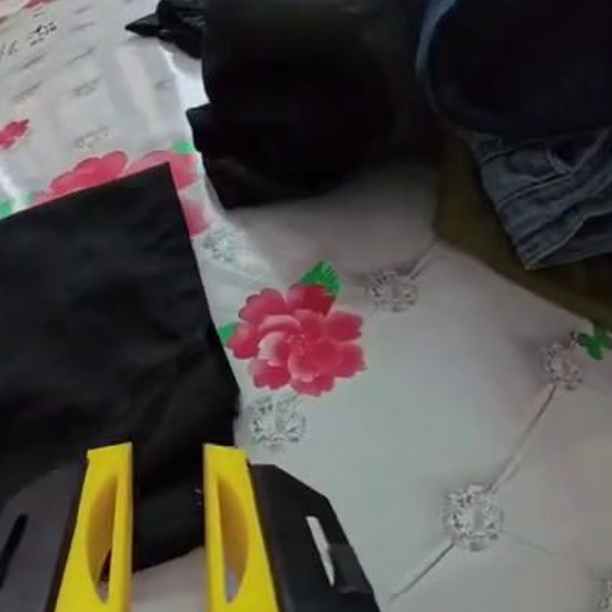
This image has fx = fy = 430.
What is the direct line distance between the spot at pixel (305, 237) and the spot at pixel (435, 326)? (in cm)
The distance is about 11.7 centimeters.

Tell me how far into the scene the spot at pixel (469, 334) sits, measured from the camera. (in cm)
Its depth is about 30.5 centimeters.

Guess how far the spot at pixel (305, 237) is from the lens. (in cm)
Approximately 35.2 centimeters.

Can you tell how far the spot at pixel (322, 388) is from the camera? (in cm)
Somewhere near 28.0 centimeters.

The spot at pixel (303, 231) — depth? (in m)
Maybe 0.356 meters.

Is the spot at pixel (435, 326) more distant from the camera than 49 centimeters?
No.

